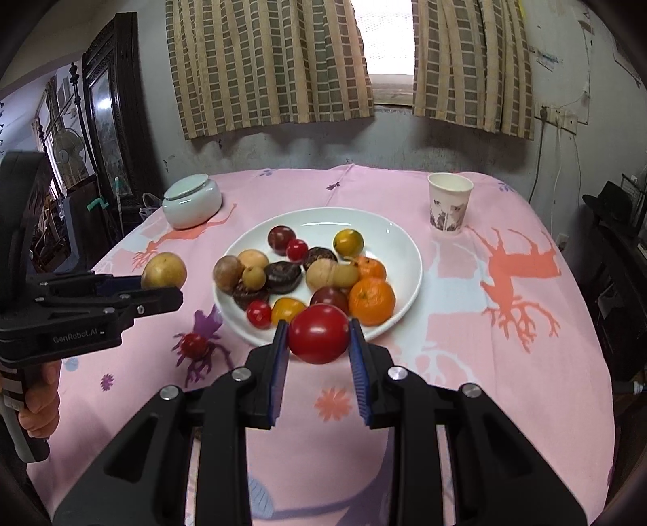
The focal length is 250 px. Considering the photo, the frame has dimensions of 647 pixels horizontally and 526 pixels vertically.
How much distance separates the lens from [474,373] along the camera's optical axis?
7.36 inches

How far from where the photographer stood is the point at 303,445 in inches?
6.62

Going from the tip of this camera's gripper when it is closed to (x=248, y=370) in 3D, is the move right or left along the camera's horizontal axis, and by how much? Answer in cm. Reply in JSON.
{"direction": "left", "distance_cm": 2.6}

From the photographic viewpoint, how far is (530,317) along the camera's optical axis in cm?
20.5

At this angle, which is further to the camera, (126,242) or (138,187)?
(138,187)

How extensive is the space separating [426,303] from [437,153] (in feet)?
2.768

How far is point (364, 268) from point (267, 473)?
225 mm

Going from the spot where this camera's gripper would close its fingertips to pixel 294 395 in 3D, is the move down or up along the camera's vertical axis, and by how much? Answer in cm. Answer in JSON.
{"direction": "down", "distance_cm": 8.4}

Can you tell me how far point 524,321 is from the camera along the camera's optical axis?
0.205 m

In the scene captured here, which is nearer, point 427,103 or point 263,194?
point 263,194

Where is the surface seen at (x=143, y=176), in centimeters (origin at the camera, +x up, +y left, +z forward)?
(52.9, 106.3, 114.5)

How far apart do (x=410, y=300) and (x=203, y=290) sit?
27.1cm

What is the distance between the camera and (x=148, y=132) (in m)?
1.118

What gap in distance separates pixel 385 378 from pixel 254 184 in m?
0.579

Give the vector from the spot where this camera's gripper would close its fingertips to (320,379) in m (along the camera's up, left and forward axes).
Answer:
(-0.071, 0.001, 0.086)

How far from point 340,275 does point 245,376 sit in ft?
0.606

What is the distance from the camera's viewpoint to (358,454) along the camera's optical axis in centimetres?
15.6

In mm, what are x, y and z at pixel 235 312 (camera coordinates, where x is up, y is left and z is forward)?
(-55, 96, 266)

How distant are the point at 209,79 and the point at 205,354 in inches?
44.02

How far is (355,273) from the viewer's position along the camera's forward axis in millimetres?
250

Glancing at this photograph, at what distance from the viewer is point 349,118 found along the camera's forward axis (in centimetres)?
78.7

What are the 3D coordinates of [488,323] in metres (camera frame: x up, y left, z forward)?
(-0.064, -0.183, 0.220)

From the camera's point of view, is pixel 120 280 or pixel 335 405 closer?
pixel 120 280

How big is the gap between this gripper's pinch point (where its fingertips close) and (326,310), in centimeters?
2.2

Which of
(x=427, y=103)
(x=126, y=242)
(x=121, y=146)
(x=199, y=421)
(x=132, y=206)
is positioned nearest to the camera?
(x=199, y=421)

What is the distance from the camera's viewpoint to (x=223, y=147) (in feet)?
3.604

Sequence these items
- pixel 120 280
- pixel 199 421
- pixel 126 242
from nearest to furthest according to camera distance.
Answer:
pixel 199 421, pixel 120 280, pixel 126 242
